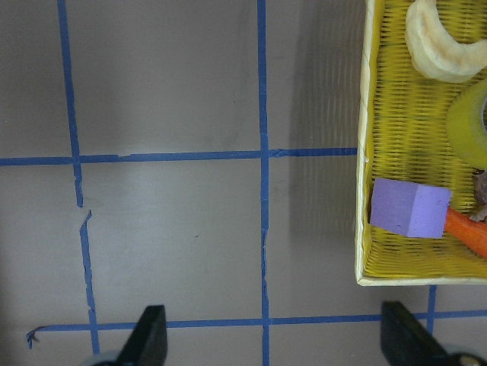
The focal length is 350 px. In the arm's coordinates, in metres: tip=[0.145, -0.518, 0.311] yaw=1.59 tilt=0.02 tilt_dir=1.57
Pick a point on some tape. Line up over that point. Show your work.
Tape: pixel (466, 127)
Where the gripper would land: (251, 200)
Gap right in the picture ≈ 0.248 m
Gap up in the picture ≈ 0.087 m
Picture right, in the arm's axes = (cos(yaw), sin(yaw)) = (cos(1.59), sin(1.59)) = (-0.019, 1.000)
Picture up, in the arm's axes = (-sin(yaw), cos(yaw)) = (-1.000, -0.019)
Move = gap right · picture right + gap up · picture up = 0.248 · (-0.019, 1.000) + 0.087 · (-1.000, -0.019) = (-0.092, 0.246) m
Target = tip + move = (0.145, -0.518) + (-0.092, 0.246) = (0.053, -0.272) m
Distance to move = √((-0.092)² + 0.246²) = 0.263 m
Lined up before the move (within 0.02 m)? 0.263 ≥ 0.02, so no
